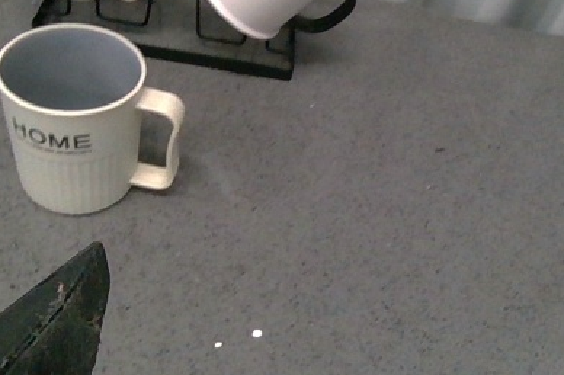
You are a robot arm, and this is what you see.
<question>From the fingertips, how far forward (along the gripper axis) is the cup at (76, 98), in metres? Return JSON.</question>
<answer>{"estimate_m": 0.277}</answer>
